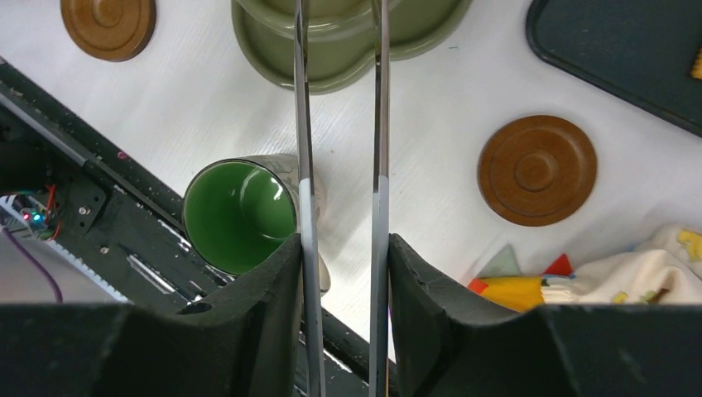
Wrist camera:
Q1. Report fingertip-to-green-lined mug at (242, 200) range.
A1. 10.7 inches

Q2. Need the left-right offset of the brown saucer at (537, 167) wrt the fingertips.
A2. right 7.3 inches

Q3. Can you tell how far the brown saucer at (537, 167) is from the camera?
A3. 13.7 inches

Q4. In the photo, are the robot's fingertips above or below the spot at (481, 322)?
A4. above

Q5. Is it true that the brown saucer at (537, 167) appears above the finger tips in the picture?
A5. yes

